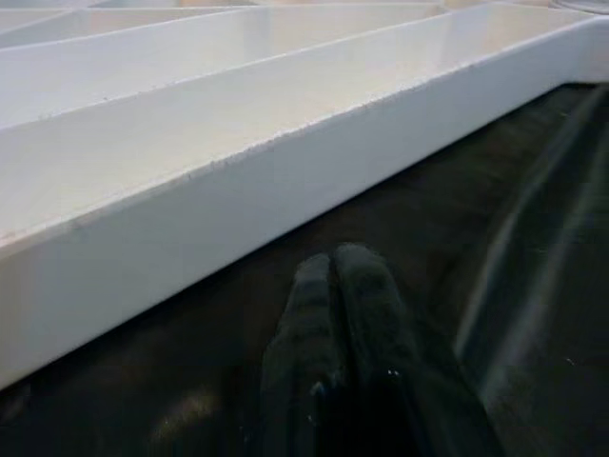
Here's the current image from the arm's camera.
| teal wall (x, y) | Not in view. |
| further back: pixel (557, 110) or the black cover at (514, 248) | Pixel (557, 110). |
